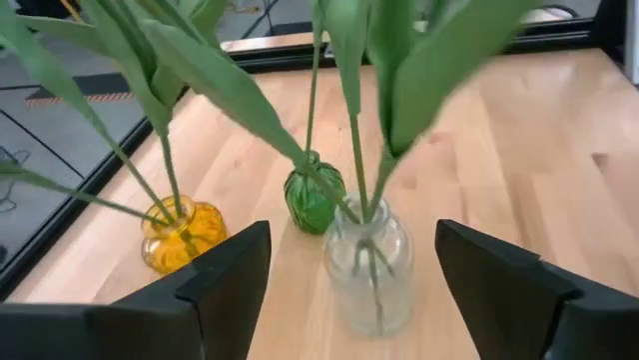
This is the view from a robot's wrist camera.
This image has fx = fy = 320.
Operator: In image terms, which way, left or right, should the gripper shift to go from the green vase at pixel (312, 206) over to the yellow vase at pixel (176, 243)?
Robot: left
Operator: Of the yellow vase at pixel (176, 243) and the green vase at pixel (312, 206), how many sit further left in the photo than the green vase at pixel (312, 206): none or one?
Robot: one
